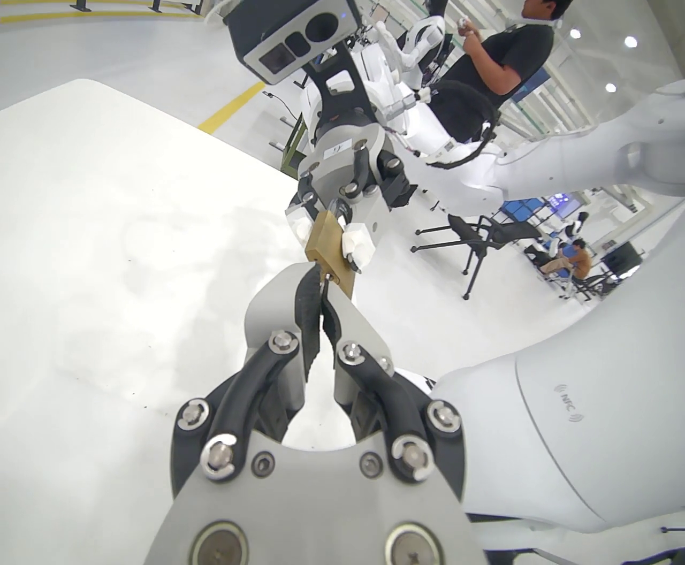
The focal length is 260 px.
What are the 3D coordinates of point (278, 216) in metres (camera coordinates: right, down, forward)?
(-0.087, -0.129, 0.483)

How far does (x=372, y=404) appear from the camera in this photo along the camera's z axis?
0.076 meters

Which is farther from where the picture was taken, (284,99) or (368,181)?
(284,99)

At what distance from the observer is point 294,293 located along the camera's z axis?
3.91 inches

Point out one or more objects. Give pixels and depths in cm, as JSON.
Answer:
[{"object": "lock", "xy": [327, 247], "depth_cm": 13.4}, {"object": "key", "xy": [325, 282], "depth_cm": 12.5}]

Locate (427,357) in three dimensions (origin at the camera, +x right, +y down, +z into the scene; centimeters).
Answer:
(61.9, 42.7, 151.2)

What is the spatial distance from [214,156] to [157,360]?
416mm

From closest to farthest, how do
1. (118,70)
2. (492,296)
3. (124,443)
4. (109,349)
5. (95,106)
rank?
(124,443) → (109,349) → (95,106) → (118,70) → (492,296)

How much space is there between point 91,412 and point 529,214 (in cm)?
569.1

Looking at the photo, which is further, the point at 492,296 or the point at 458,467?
the point at 492,296

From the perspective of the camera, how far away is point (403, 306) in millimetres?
1682

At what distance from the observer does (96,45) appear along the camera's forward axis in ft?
5.394

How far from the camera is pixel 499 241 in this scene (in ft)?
6.832

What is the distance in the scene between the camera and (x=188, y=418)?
0.226 ft

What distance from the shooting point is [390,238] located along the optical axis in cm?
221.2

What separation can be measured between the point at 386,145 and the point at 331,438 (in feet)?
0.957

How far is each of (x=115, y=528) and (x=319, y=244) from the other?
0.780 feet

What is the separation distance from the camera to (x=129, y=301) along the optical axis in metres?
0.258
